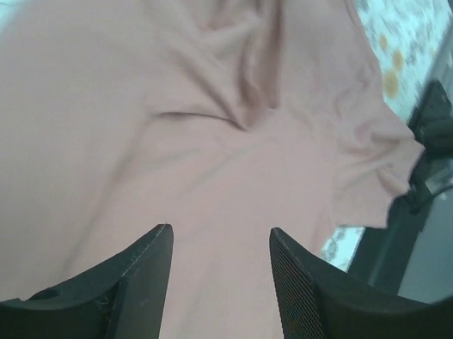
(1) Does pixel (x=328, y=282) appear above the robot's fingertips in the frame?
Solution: No.
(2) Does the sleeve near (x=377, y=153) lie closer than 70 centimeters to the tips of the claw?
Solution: Yes.
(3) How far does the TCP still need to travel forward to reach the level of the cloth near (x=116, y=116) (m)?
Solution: The cloth near (x=116, y=116): 0.124 meters.
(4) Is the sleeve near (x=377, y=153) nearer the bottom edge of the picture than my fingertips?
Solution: No.
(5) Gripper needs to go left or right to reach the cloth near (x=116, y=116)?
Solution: From what I can see, left.
